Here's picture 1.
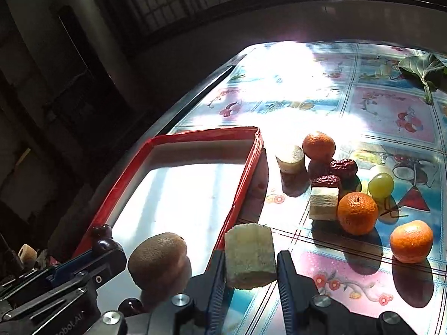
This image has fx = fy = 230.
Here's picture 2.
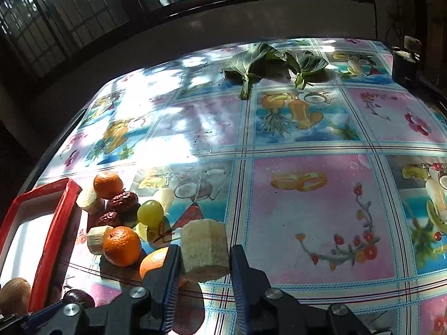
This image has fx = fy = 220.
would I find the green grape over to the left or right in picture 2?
left
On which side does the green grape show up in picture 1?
right
